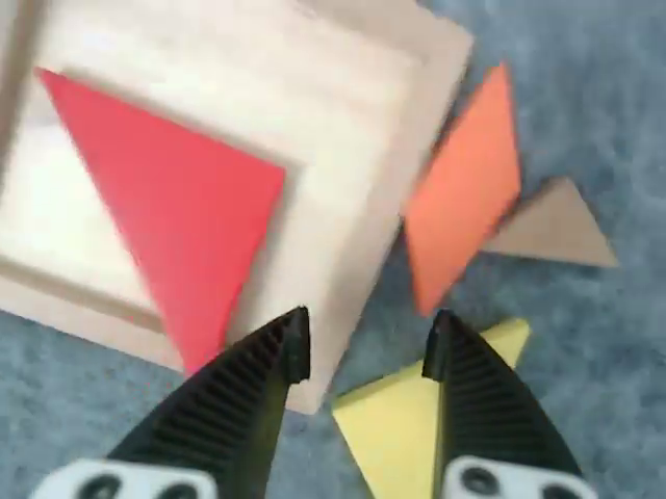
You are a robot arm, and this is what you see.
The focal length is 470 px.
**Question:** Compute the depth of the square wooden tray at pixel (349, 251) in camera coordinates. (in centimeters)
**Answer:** 14.5

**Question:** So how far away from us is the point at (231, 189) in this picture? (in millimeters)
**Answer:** 133

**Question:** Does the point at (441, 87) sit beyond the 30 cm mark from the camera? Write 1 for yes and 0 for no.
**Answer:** 0

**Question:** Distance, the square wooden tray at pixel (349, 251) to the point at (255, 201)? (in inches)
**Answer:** 1.3

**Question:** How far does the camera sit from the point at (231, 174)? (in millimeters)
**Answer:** 133

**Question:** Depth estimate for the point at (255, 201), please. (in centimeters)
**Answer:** 13.5

